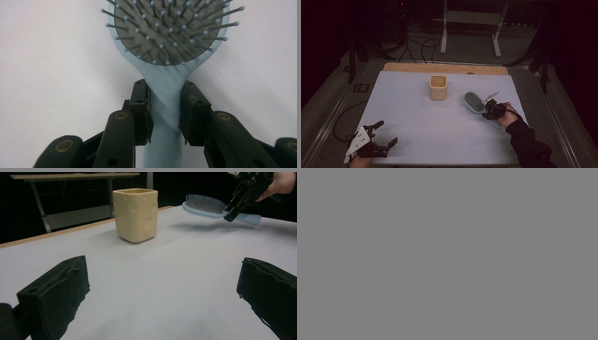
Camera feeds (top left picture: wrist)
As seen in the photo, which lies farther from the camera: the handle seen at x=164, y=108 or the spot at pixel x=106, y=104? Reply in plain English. It would be the spot at pixel x=106, y=104.
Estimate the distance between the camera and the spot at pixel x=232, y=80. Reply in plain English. That's 14.5 centimetres.
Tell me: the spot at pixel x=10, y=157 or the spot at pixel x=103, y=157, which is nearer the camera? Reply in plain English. That would be the spot at pixel x=103, y=157.
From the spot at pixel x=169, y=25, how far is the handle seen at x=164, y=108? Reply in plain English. The distance is about 4.3 centimetres.
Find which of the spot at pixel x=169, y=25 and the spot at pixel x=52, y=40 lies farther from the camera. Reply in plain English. The spot at pixel x=52, y=40 sits farther back.
